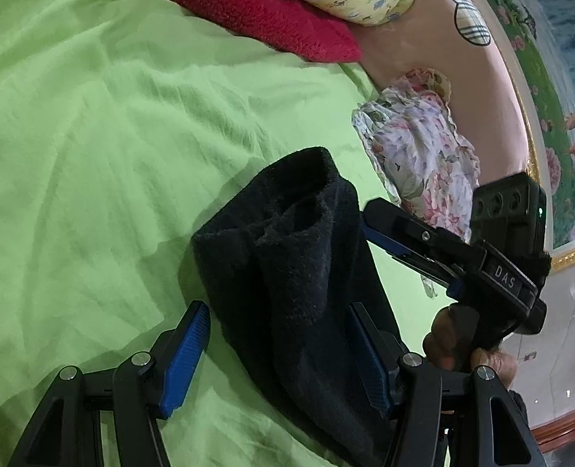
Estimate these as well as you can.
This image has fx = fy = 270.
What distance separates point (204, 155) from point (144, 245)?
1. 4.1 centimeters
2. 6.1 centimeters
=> 2
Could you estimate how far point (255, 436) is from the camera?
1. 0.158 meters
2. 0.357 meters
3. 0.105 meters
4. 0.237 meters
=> 3
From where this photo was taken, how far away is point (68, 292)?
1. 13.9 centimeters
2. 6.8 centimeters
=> 2
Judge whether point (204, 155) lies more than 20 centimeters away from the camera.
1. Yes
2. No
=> 2
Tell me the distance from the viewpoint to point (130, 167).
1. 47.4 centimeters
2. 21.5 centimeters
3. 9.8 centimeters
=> 3
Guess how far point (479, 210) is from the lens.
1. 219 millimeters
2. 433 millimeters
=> 1
